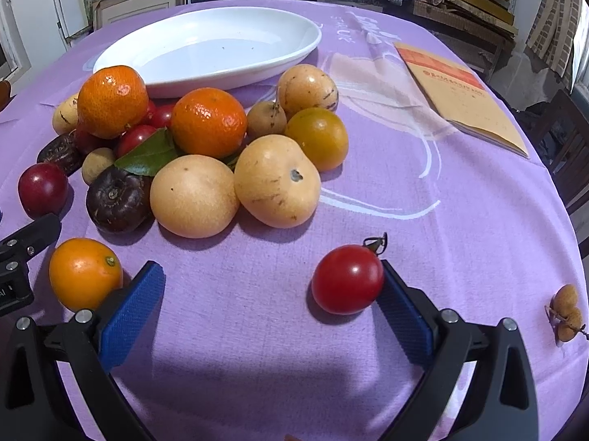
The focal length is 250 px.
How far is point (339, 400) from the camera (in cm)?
7.8
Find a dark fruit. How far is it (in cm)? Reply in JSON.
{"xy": [119, 194], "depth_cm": 11.7}
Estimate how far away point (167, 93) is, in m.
0.172
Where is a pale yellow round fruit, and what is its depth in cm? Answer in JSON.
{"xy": [194, 202], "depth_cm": 10.7}
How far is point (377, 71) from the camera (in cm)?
24.1
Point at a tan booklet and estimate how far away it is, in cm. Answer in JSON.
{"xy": [449, 84], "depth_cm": 23.3}
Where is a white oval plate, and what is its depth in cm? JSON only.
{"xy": [224, 48], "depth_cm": 25.8}
